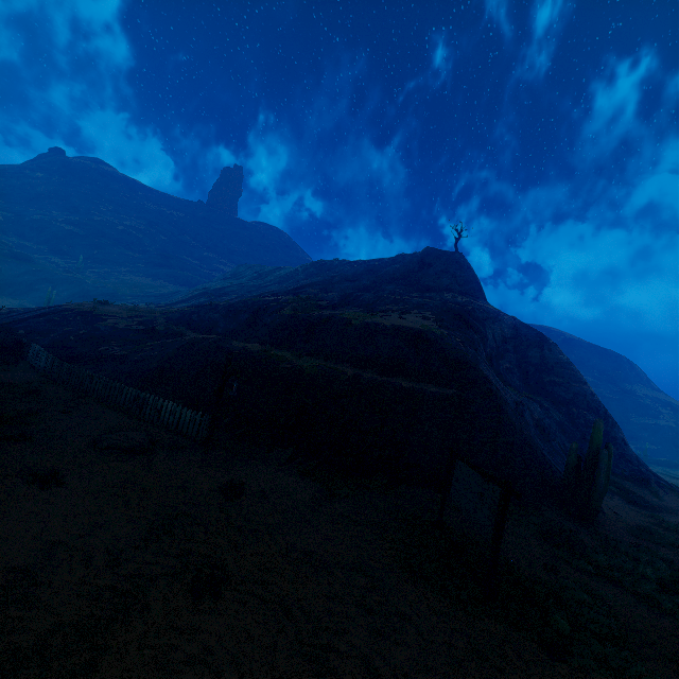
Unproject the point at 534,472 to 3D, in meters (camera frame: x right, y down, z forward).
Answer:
(8.60, 5.88, 15.00)

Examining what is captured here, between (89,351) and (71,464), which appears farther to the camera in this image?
(89,351)

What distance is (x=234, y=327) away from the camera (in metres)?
28.1

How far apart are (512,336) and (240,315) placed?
2442cm

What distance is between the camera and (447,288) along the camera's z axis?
35.7 m

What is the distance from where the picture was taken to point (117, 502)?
6945mm

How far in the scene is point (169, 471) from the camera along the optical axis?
8.66 meters

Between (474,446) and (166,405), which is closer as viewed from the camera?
(166,405)

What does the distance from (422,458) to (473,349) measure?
11.0 m

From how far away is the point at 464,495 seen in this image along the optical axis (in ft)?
28.3

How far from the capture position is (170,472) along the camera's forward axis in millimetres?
8594

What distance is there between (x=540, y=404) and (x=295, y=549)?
24853mm

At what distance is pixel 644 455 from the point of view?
196ft

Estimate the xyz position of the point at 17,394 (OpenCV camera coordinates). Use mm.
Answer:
(-12211, 2072, 12875)

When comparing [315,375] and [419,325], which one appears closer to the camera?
[315,375]

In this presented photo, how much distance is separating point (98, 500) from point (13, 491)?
144 centimetres

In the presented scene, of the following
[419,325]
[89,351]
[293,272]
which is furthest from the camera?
[293,272]

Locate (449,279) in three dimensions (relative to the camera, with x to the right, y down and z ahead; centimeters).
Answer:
(1200, -655, 3709)

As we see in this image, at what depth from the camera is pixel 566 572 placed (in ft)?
28.5

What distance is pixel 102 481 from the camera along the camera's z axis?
25.3 feet

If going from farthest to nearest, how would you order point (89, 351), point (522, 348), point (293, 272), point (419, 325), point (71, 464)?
point (293, 272), point (522, 348), point (89, 351), point (419, 325), point (71, 464)

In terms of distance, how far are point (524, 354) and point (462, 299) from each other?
755 centimetres

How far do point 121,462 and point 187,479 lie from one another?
6.15 ft
